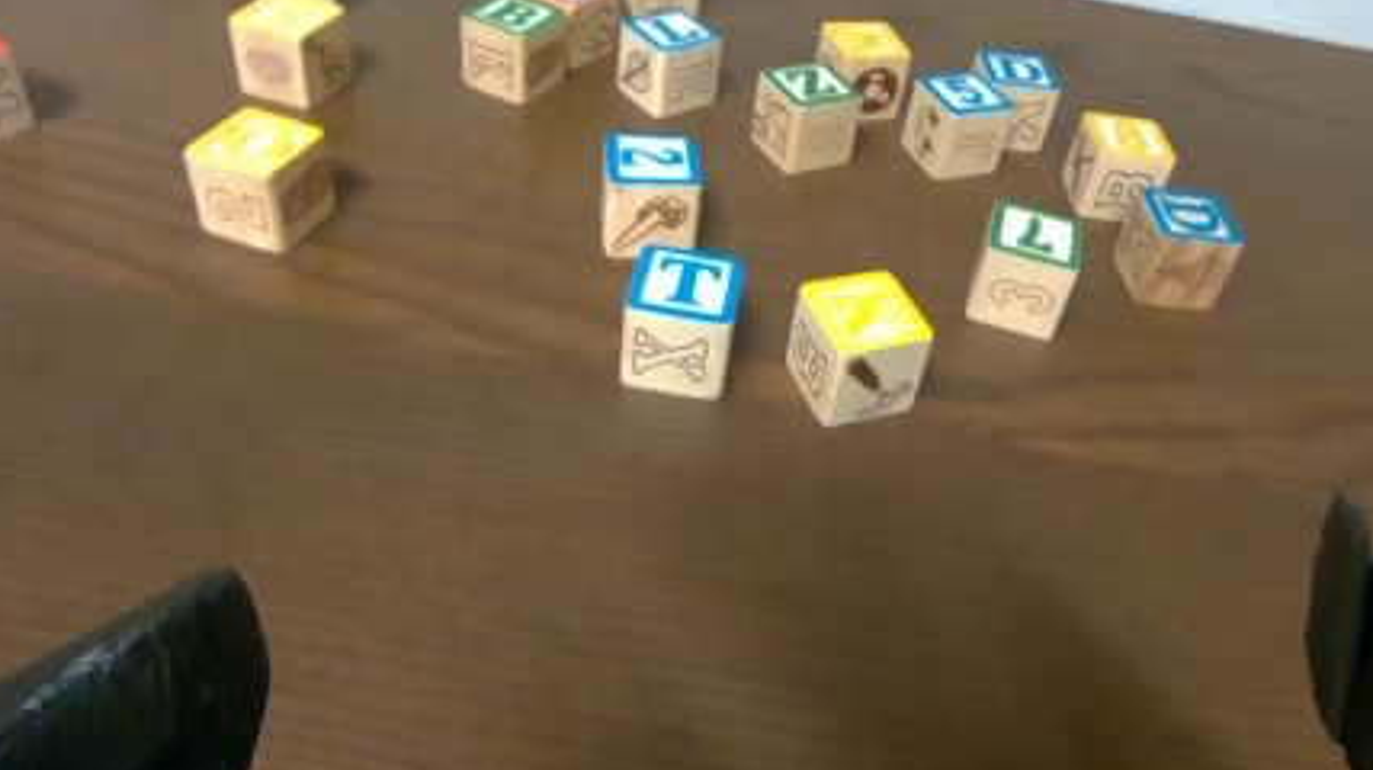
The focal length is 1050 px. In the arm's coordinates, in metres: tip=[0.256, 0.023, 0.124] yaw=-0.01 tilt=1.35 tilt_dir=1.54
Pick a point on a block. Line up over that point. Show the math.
Block: pixel (861, 335)
Spot straight below the gripper: below the image
Error right in the image ≈ 0.032 m
Error up in the image ≈ 0.163 m
Image right, in the arm's axes = (cos(yaw), sin(yaw)) = (cos(-0.01), sin(-0.01)) = (1.000, -0.010)
Image up, in the arm's axes = (-sin(yaw), cos(yaw)) = (0.010, 1.000)
Move = error right × image right + error up × image up = 0.032 × (1.000, -0.010) + 0.163 × (0.010, 1.000) = (0.034, 0.163) m
New position = tip + move = (0.256, 0.023) + (0.034, 0.163) = (0.290, 0.186) m
Distance to move = √(0.034² + 0.163²) = 0.167 m
Lined up before moving (within 0.02 m)? 0.167 ≥ 0.02, so no
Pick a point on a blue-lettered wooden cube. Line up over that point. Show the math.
Blue-lettered wooden cube: pixel (652, 158)
Spot straight below the gripper: below the image
Error right in the image ≈ -0.031 m
Error up in the image ≈ 0.234 m
Image right, in the arm's axes = (cos(yaw), sin(yaw)) = (cos(-0.01), sin(-0.01)) = (1.000, -0.010)
Image up, in the arm's axes = (-sin(yaw), cos(yaw)) = (0.010, 1.000)
Move = error right × image right + error up × image up = -0.031 × (1.000, -0.010) + 0.234 × (0.010, 1.000) = (-0.029, 0.234) m
New position = tip + move = (0.256, 0.023) + (-0.029, 0.234) = (0.227, 0.257) m
Distance to move = √((-0.029)² + 0.234²) = 0.236 m
Lined up before moving (within 0.02 m)? 0.236 ≥ 0.02, so no
